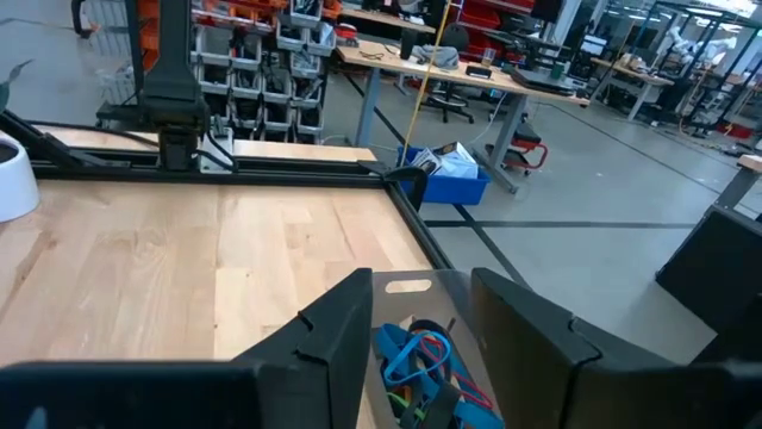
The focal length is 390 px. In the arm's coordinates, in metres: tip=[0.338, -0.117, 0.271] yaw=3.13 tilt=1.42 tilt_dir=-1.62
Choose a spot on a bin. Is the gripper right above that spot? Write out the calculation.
Bin: at (410, 284)
Spot straight below the gripper: below the picture
Offset right in the picture ~ 0.064 m
Offset up in the picture ~ 0.262 m
Picture right, in the arm's axes = (cos(yaw), sin(yaw)) = (cos(3.13), sin(3.13)) = (-1.000, 0.012)
Picture up, in the arm's axes = (-sin(yaw), cos(yaw)) = (-0.012, -1.000)
Move = offset right * picture right + offset up * picture up = 0.064 * (-1.000, 0.012) + 0.262 * (-0.012, -1.000) = (-0.067, -0.261) m
New position = tip + move = (0.338, -0.117) + (-0.067, -0.261) = (0.271, -0.378) m
Length of the move = sqrt((-0.067)**2 + (-0.261)**2) = 0.269 m
Lined up (within 0.02 m)? 0.269 >= 0.02, so no
